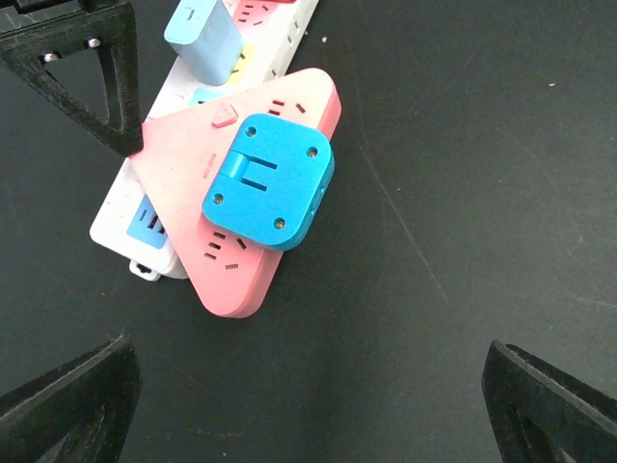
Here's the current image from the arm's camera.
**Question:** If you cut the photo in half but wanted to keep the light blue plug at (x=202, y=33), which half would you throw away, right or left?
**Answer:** Right.

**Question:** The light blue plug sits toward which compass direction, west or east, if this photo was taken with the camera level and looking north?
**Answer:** West.

